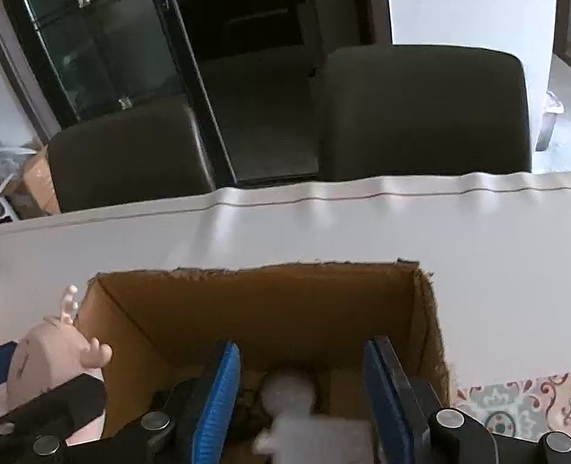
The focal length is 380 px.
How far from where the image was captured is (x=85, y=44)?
1.284m

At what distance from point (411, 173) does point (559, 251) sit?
32.1 centimetres

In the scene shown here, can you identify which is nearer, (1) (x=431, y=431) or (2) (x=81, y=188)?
(1) (x=431, y=431)

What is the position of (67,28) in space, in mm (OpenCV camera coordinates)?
(-917, -859, 1225)

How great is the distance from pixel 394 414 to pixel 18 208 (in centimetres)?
205.2

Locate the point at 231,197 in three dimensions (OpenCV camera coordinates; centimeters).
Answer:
(-7.6, -4.9, 53.3)

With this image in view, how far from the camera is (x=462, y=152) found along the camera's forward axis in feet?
1.950

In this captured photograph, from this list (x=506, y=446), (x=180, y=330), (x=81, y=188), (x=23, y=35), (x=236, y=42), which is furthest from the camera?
(x=236, y=42)

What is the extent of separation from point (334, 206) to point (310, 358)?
0.233 m

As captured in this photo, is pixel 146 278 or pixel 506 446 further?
pixel 146 278

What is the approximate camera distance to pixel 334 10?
1.225m

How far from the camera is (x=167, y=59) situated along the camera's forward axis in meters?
1.333

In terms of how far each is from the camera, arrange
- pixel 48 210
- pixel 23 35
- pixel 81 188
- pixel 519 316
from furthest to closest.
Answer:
1. pixel 48 210
2. pixel 23 35
3. pixel 81 188
4. pixel 519 316

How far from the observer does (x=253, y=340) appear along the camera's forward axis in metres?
0.287

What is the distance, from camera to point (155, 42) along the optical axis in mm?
1281

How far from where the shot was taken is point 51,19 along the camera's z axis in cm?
118.5

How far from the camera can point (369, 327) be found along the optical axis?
0.836 feet

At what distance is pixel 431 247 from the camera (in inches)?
15.83

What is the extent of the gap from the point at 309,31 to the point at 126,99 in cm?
82.1

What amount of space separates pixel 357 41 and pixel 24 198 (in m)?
1.649

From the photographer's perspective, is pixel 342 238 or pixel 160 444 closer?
pixel 160 444

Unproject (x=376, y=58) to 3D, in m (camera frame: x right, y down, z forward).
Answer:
(0.149, -0.293, 0.578)

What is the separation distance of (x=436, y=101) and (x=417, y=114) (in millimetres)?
41
